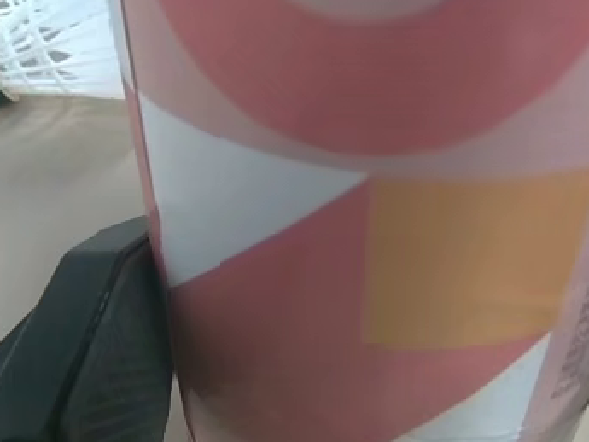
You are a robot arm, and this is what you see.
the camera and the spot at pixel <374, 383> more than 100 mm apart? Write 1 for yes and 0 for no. 0
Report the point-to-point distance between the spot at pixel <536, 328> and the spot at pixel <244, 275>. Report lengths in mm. 27
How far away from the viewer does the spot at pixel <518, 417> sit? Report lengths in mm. 67
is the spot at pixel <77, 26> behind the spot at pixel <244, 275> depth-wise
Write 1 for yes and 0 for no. 1
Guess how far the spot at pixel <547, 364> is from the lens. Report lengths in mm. 64
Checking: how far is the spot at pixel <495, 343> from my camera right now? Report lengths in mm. 60
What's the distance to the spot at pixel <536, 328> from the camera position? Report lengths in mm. 61
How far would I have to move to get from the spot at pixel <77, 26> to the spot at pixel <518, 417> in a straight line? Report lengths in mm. 199
